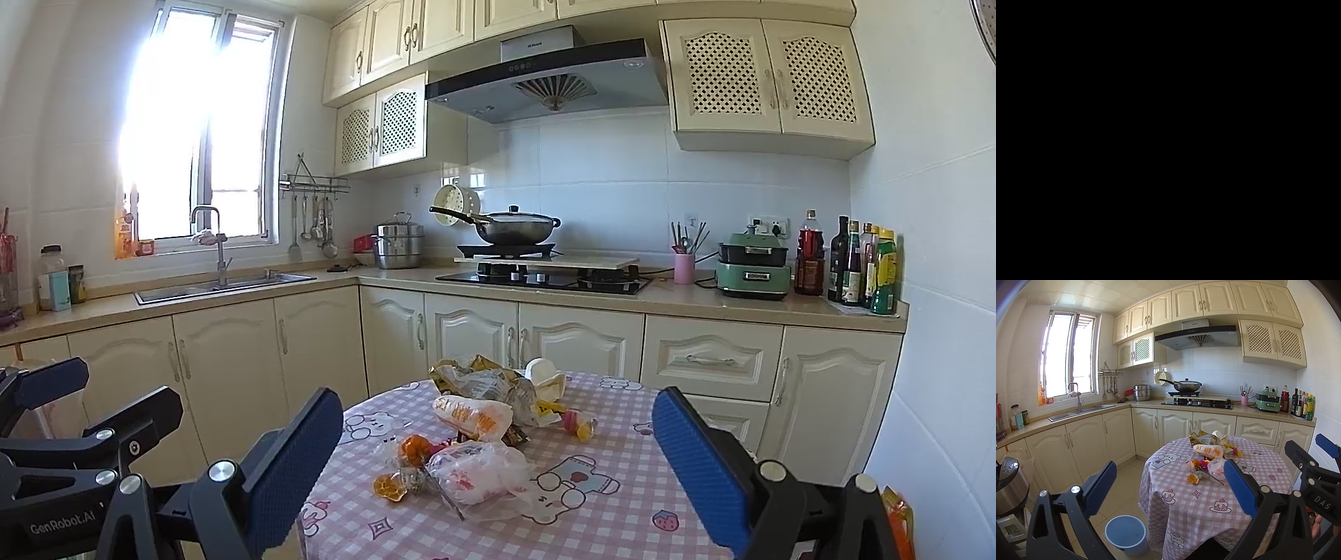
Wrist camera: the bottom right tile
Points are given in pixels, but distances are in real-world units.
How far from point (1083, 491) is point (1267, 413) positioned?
128.5cm

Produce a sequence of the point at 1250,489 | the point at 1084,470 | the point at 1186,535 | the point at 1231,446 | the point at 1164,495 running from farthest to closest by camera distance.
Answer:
the point at 1084,470, the point at 1231,446, the point at 1164,495, the point at 1186,535, the point at 1250,489

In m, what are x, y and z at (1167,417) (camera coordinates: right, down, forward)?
(-0.018, -0.066, 1.391)

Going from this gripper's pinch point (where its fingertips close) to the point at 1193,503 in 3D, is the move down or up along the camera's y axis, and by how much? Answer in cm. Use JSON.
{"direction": "down", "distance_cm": 16.9}

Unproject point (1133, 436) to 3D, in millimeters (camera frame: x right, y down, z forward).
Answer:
(-483, 170, 1735)

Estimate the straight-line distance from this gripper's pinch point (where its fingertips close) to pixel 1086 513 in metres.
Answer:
0.09

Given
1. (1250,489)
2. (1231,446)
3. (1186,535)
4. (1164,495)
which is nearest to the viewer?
(1250,489)

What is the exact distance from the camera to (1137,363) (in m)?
1.75

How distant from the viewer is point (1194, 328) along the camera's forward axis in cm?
106.6

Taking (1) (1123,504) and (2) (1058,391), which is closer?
(1) (1123,504)

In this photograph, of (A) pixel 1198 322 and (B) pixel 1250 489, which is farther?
(A) pixel 1198 322

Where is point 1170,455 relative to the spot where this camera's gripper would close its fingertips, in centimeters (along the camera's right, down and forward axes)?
(0.4, 10.0, 41.7)

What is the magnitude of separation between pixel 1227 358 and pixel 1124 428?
1.57m

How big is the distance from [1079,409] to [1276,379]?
2.49 meters

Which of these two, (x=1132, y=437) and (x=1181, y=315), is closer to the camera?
(x=1181, y=315)

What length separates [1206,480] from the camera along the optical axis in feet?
1.25

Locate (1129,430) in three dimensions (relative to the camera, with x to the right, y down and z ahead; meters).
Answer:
(-0.515, 0.091, 1.663)

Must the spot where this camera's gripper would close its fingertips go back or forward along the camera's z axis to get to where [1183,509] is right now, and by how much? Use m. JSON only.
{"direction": "forward", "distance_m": 0.147}

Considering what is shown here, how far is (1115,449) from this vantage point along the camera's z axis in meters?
1.48

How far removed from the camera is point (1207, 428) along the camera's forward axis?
47.44 inches

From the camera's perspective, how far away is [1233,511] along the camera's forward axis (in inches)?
9.55

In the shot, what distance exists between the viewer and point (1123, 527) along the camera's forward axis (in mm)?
650

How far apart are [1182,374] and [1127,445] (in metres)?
1.23

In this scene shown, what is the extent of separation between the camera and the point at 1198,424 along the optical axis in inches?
48.69

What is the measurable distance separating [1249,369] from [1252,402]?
413 millimetres

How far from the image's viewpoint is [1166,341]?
1.34 m

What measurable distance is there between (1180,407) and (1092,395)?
1.32 m
